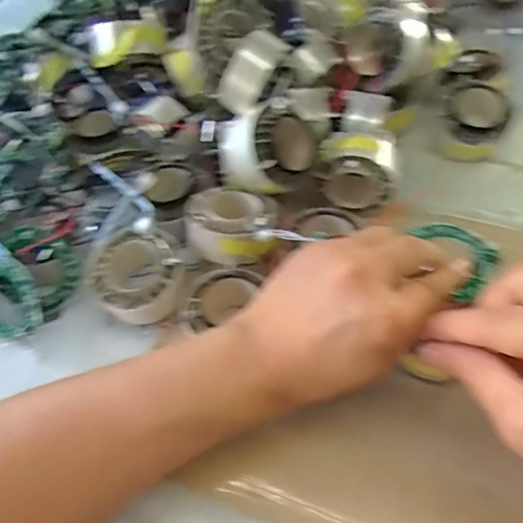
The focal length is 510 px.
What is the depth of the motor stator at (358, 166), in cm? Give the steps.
Endpoints: (318, 172), (399, 172)
Actual span ~ 6.5 cm
Span in the image = 399 - 318 = 81 px
Distance from the camera = focal length * actual span / span in the image = 510 * 6.5 / 81 = 40.9 cm
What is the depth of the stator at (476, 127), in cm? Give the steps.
Endpoints: (475, 82), (475, 161)
Actual span ~ 7.0 cm
Span in the image = 161 - 82 = 79 px
Distance from the camera = focal length * actual span / span in the image = 510 * 7.0 / 79 = 45.2 cm
